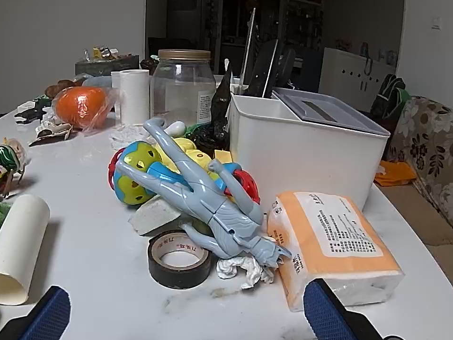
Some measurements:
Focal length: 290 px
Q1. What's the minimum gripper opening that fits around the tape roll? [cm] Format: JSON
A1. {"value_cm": 5}

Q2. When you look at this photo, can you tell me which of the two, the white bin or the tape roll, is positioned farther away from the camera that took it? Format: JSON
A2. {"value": "white bin"}

